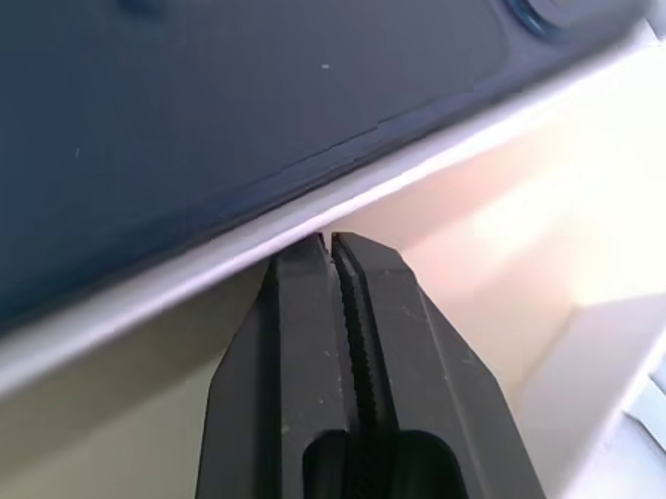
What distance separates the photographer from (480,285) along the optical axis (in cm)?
13.0

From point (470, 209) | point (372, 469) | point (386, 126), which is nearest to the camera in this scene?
point (372, 469)

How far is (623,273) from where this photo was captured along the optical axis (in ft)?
0.486

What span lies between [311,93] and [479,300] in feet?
0.218

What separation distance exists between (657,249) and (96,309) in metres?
0.139

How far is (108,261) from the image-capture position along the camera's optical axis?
0.069 m

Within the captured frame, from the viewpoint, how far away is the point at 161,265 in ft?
0.241

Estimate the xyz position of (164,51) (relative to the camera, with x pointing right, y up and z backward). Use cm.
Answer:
(-2.2, 2.6, -7.6)

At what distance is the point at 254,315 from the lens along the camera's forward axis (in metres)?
0.075

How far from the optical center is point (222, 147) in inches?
3.00

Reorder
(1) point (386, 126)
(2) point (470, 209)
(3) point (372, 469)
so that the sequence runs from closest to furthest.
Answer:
1. (3) point (372, 469)
2. (1) point (386, 126)
3. (2) point (470, 209)

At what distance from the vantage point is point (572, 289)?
14.1 cm

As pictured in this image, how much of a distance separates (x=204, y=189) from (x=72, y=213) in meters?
0.016

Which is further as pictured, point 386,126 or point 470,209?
point 470,209

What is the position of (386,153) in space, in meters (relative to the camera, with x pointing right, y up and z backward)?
(0.008, 0.014, -0.087)

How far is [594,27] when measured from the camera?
0.110 metres

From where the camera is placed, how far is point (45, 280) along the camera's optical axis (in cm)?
6.7

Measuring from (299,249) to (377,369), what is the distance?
0.025 metres

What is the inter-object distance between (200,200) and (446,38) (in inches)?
1.89

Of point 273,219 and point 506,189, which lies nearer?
point 273,219

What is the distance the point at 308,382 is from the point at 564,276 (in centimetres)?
9.6

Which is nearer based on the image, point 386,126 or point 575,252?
point 386,126

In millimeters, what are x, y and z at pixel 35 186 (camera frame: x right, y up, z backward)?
(-36, 7, -67)
